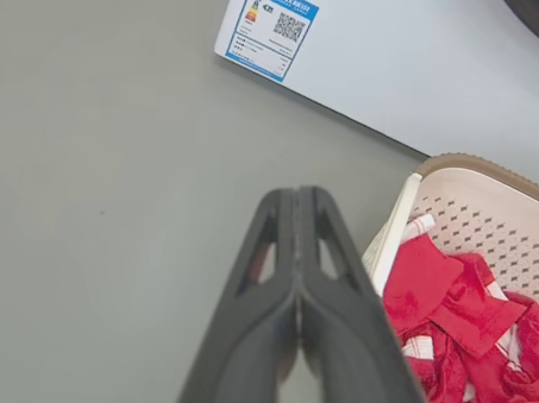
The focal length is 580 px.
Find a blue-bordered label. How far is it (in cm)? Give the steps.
Pixel: (275, 20)
Edges: (239, 15), (300, 45)
Apparent size = sqrt((300 - 239)**2 + (45 - 15)**2) = 68 px
Actual size ~ 6.9 cm
Depth = focal length * actual size / apparent size = 580 * 6.9 / 68 = 58.9 cm
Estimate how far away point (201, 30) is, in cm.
66.0
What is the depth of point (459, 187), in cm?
52.0
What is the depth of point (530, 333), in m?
0.527
